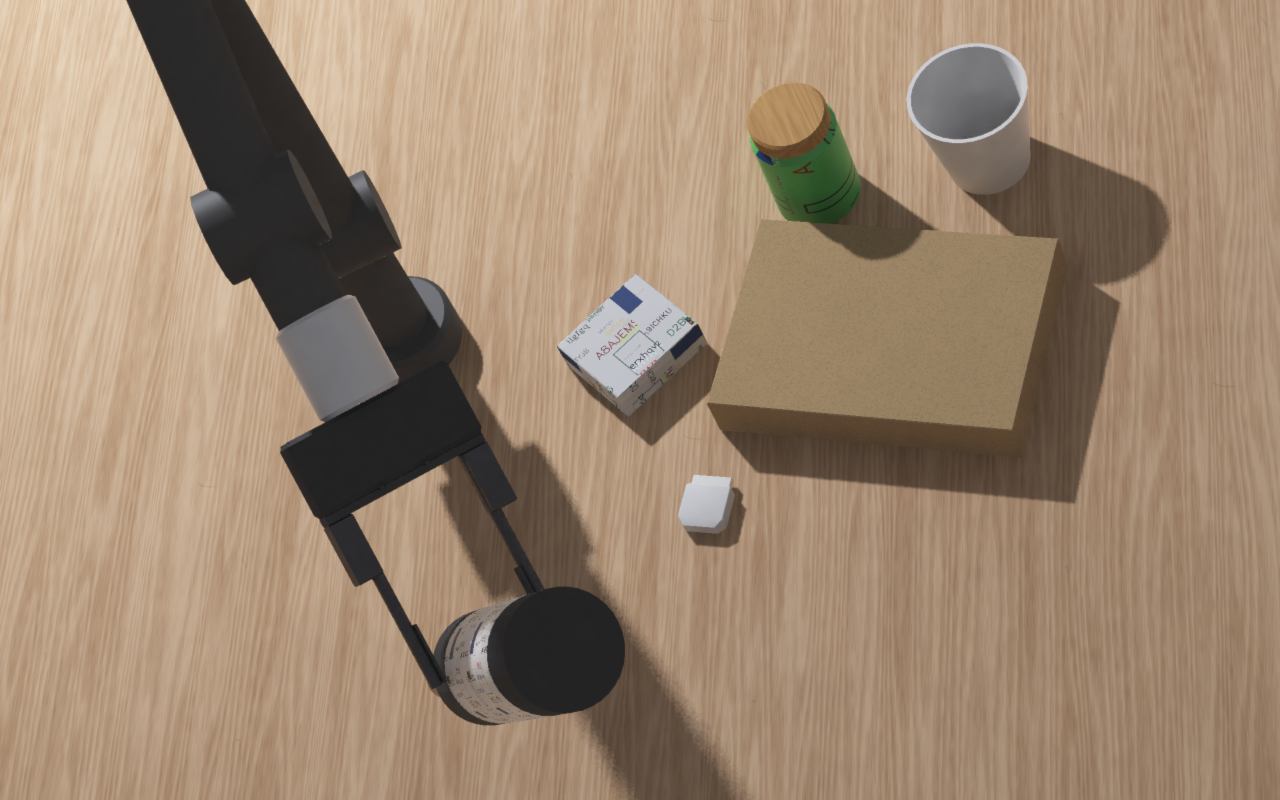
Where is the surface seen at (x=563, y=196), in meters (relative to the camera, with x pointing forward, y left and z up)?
(2.516, 0.059, 0.158)

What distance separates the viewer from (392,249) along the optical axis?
92.32 inches

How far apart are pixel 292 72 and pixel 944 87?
57.8cm

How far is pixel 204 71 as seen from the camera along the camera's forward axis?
2048mm

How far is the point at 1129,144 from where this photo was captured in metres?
2.391

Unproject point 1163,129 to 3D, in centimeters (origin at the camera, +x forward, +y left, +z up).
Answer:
(239.0, -38.6, 19.9)

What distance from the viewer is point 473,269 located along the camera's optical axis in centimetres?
250.4

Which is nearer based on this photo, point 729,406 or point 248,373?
point 729,406

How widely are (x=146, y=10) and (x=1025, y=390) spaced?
666 mm

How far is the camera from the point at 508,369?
96.24 inches

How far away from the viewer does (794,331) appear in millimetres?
2341

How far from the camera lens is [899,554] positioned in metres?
2.265

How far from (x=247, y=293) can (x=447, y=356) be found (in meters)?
0.200

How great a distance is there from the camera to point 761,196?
246.2 centimetres

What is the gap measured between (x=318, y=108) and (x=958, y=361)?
0.633m

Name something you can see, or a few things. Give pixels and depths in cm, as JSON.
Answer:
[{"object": "cup", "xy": [974, 115], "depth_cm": 242.2}, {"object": "bottle", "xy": [530, 657], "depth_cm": 193.8}]

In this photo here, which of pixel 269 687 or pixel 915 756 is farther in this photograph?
pixel 269 687

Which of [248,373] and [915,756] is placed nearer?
[915,756]
